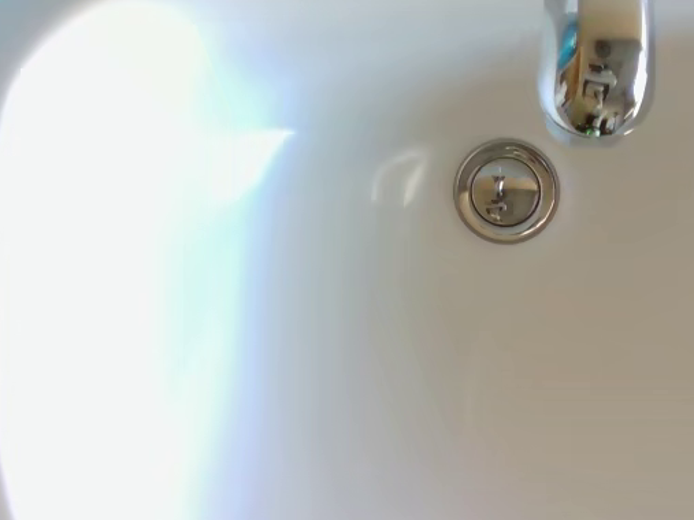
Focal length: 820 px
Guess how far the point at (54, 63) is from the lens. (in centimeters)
~30.6 centimeters
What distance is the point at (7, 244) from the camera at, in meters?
~0.300 meters
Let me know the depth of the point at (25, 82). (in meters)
~0.305 meters
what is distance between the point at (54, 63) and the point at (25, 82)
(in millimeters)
~12 millimeters
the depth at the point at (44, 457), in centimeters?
~30.2 centimeters
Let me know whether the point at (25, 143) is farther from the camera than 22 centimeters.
yes
